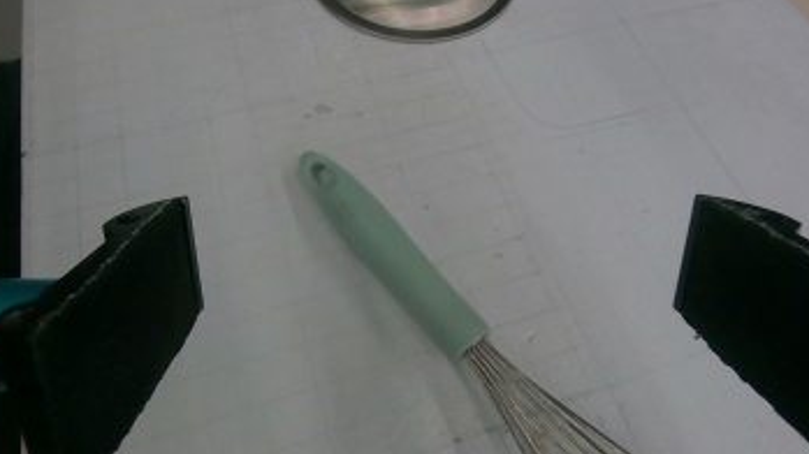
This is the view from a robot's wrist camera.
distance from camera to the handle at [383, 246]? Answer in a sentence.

The handle at [383, 246] lies at roughly 23.0 centimeters from the camera.

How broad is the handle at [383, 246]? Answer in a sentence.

Width-wise, the handle at [383, 246] comes in at 2.2 centimeters.

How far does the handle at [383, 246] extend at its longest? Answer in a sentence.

Based on the photo, the length of the handle at [383, 246] is estimated at 12.3 centimeters.

